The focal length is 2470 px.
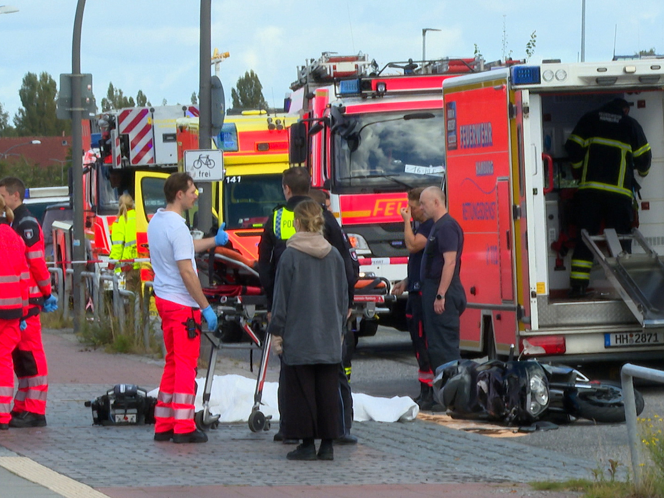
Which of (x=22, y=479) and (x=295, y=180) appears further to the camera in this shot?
(x=295, y=180)

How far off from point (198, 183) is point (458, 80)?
6.29 metres

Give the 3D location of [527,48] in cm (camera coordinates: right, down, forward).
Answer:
(341, -349, 4299)

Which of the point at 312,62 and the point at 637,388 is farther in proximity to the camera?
the point at 312,62

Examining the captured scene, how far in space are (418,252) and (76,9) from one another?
16.2m

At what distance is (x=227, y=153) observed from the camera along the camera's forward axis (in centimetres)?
3674

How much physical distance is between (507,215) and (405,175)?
7.90m

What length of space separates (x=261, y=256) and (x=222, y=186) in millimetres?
18869

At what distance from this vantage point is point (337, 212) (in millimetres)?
28798

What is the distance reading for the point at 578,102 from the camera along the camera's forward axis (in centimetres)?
2528

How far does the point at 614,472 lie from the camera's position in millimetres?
13170

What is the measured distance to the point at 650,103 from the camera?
78.4ft

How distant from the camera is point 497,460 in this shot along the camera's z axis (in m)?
15.8

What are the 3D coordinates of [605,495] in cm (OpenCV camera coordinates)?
(139, 126, 1259)

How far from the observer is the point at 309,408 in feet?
51.7

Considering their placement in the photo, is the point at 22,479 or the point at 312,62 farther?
the point at 312,62

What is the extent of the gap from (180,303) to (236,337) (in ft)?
57.1

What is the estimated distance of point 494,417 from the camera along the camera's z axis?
1905cm

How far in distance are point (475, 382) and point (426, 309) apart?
1.44 meters

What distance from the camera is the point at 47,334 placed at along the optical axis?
37.9 m

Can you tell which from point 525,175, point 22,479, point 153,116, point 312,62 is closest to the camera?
point 22,479

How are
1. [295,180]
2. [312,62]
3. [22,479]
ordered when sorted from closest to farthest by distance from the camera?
[22,479] → [295,180] → [312,62]

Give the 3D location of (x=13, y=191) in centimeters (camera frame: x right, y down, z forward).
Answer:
(-251, -45, 1955)
